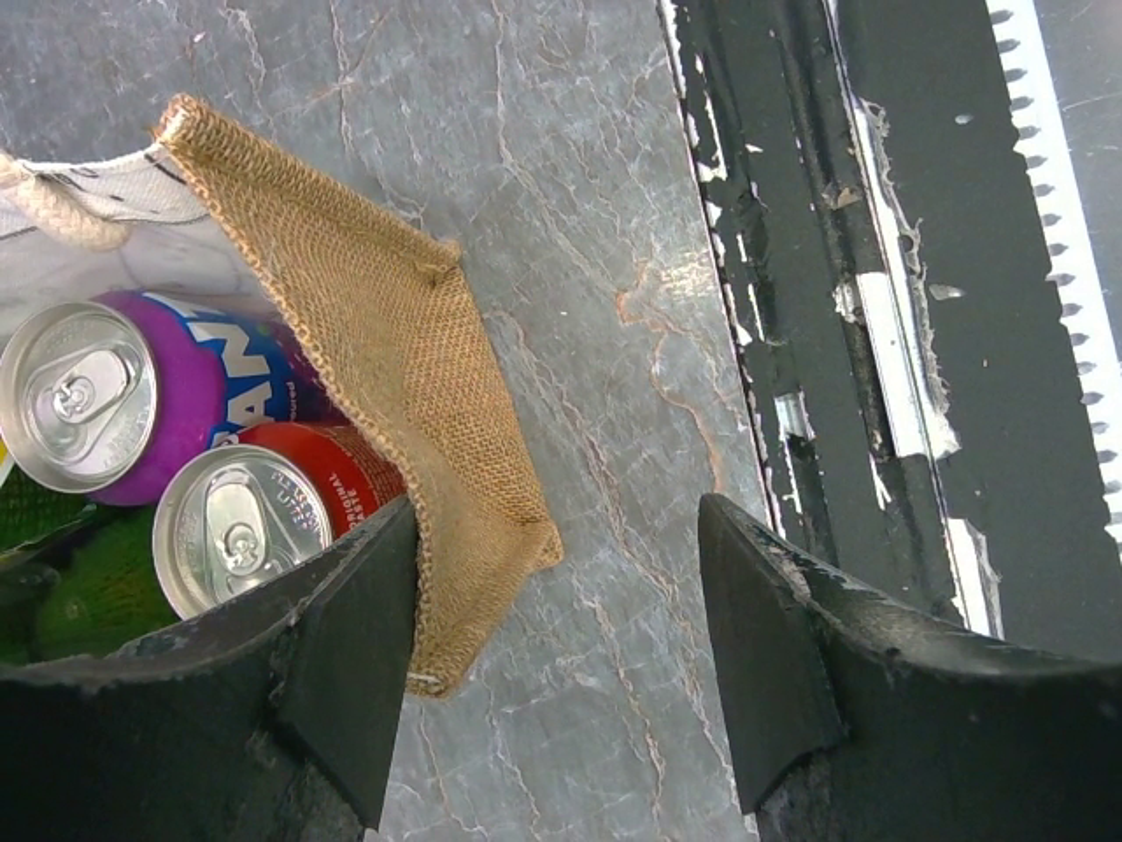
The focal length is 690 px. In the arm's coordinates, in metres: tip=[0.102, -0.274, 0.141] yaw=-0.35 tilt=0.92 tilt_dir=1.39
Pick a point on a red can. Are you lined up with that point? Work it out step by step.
Red can: pixel (255, 518)
Spot straight below the gripper: (633, 473)
Gap right in the image ≈ -0.085 m
Gap up in the image ≈ -0.007 m
Image right, in the arm's axes = (cos(yaw), sin(yaw)) = (cos(-0.35), sin(-0.35)) = (0.939, -0.343)
Image up, in the arm's axes = (-sin(yaw), cos(yaw)) = (0.343, 0.939)
Move = gap right × image right + gap up × image up = -0.085 × (0.939, -0.343) + (-0.007) × (0.343, 0.939) = (-0.082, 0.023) m
Goal = tip + move = (0.102, -0.274) + (-0.082, 0.023) = (0.020, -0.251) m
Length of the move = √((-0.082)² + 0.023²) = 0.085 m
Lined up (within 0.02 m)? 0.085 ≥ 0.02, so no
